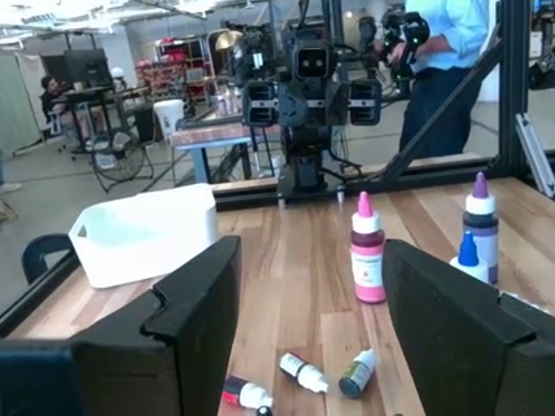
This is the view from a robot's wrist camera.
Operator: Where is the pink bottle at (366, 254) left-right relative to the gripper fingers, and how far in mm? Use signs: + is right.
Robot: 76
Operator: Suppose you drive the end effector forward by 130 mm. Would you still come up short of the pink bottle at (366, 254)?
Robot: Yes.
